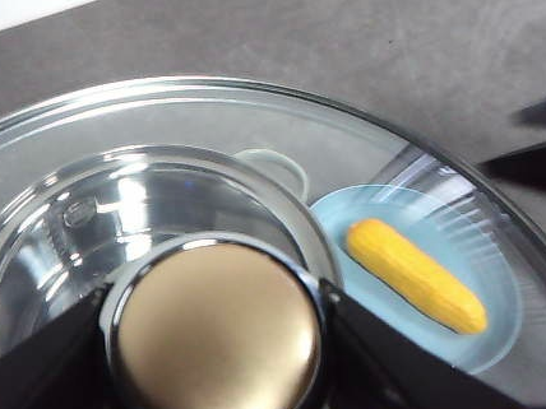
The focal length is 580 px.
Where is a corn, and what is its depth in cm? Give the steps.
Location: (416, 275)
Endpoints: (402, 296), (432, 257)
Size in the image = √((432 − 402)² + (296 − 257)²) = 49 px
Real size ≈ 4.4 cm
Depth = focal length × real size ÷ size in the image = 580 × 4.4 ÷ 49 = 52.1 cm
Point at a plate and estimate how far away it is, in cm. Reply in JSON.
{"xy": [359, 210], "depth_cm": 56.9}
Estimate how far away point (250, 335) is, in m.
0.098
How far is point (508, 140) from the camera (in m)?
0.644
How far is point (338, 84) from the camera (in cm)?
69.8
